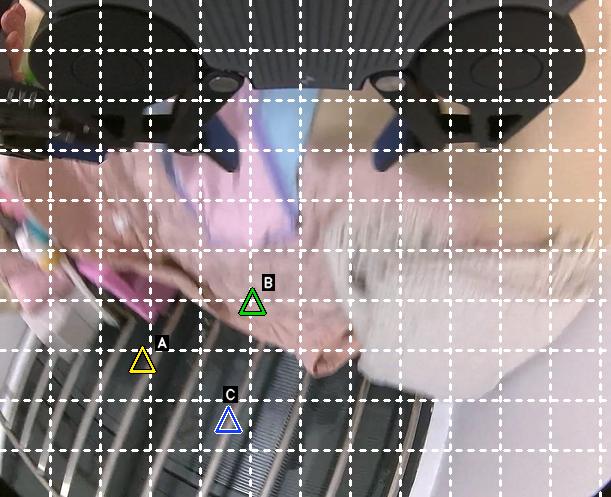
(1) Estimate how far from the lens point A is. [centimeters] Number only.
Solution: 65.0
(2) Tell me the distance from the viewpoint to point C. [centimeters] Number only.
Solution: 53.8
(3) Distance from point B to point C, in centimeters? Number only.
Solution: 29.0
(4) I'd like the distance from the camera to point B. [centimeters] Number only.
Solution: 61.2
